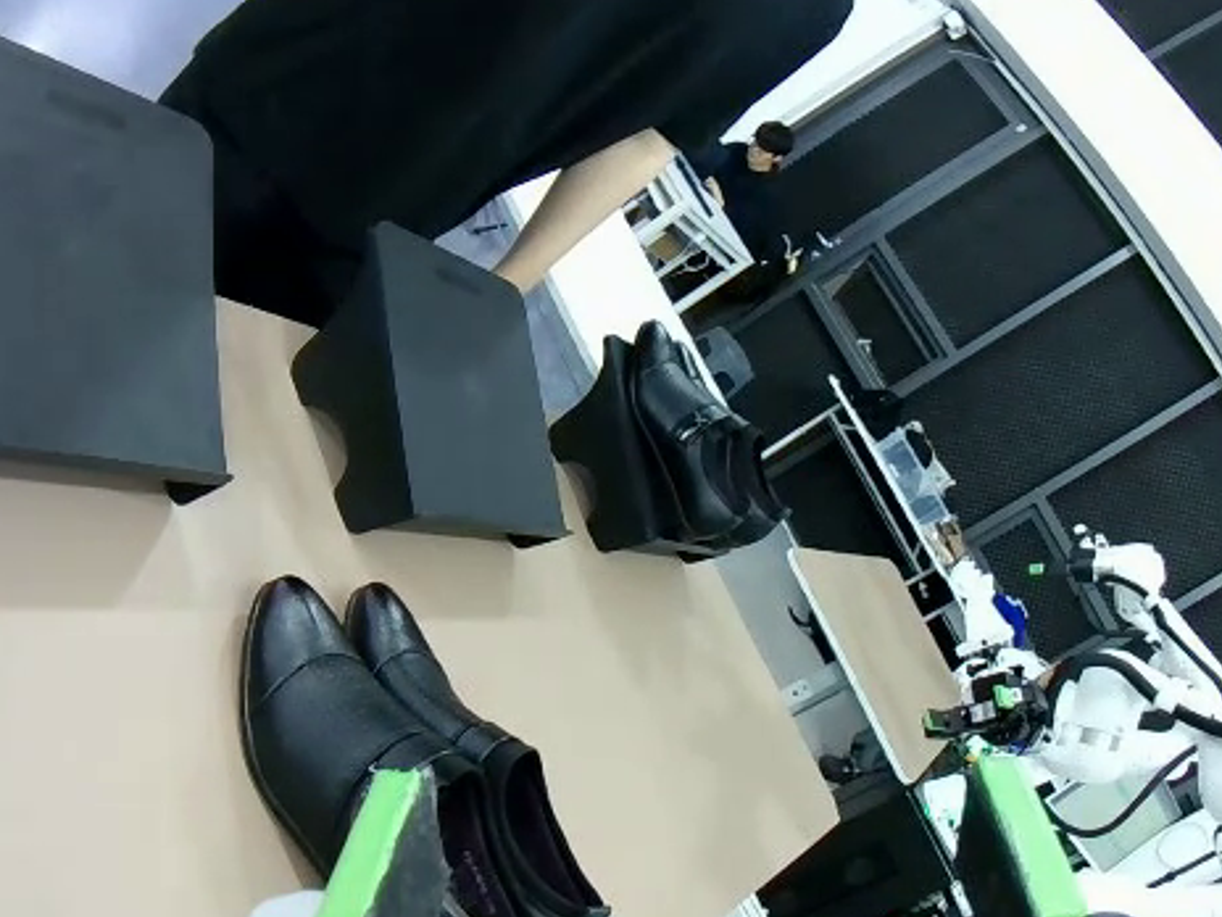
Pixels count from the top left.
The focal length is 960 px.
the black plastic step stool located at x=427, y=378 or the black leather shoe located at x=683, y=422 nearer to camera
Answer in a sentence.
Depth-wise, of the black plastic step stool located at x=427, y=378 and the black leather shoe located at x=683, y=422, the nearer is the black plastic step stool.
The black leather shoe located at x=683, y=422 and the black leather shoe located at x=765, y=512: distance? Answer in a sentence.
A string stretched from the black leather shoe located at x=683, y=422 to the black leather shoe located at x=765, y=512 would measure 14.9cm.
